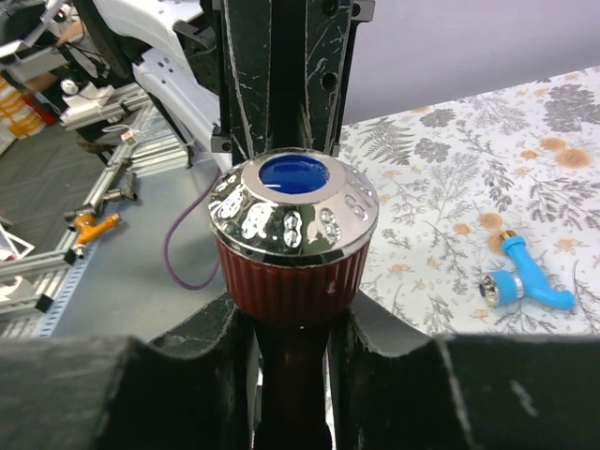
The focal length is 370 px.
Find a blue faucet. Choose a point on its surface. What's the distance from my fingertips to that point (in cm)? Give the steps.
Where the fingertips would meet: at (293, 269), depth ≈ 14.9 cm
Blue faucet: at (502, 288), depth ≈ 39.7 cm
Forward = object depth - fingertip depth = 39.7 - 14.9 = 24.8 cm
Right of the fingertips ≈ 22.5 cm
Down from the fingertips ≈ 5.0 cm
Distance = √(forward² + right² + down²) = √(24.8² + 22.5² + 5.0²) = 33.9 cm
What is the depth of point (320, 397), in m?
0.112
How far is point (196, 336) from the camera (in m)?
0.078
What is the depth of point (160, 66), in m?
0.472
